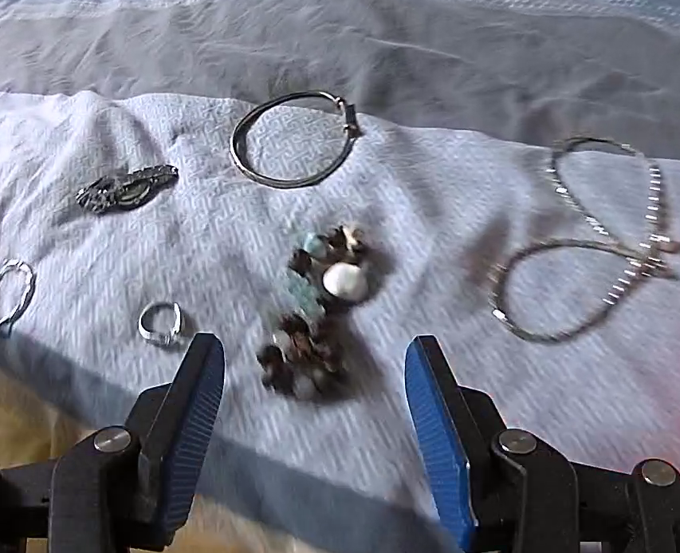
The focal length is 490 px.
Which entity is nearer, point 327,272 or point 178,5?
point 327,272

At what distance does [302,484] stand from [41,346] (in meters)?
0.133

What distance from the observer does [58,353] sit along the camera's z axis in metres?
0.190

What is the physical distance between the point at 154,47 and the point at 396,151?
240 mm

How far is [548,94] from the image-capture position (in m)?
0.247

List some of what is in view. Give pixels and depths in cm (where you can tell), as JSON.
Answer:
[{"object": "metal watch", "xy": [129, 189], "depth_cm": 25.0}, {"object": "bead bracelet", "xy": [327, 306]}, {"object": "large silver bangle", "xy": [234, 148]}, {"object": "small ring", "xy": [162, 321]}, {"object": "silver chain necklace", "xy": [653, 197]}, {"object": "twisted silver bangle", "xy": [9, 290]}]

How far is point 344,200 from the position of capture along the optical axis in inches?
8.83

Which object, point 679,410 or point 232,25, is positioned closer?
point 679,410

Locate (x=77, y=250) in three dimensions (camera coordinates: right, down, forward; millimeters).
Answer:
(-133, -10, 225)

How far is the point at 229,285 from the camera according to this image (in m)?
0.203

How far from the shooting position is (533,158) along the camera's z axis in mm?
223

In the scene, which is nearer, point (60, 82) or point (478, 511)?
point (478, 511)

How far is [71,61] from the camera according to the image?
1.218ft

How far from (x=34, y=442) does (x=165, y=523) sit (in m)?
0.144

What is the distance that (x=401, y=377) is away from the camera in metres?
0.175

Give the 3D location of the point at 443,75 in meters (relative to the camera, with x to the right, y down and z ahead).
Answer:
(0.062, -0.116, 0.267)

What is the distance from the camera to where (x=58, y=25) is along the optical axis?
44.2 cm

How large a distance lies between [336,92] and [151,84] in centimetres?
14.0
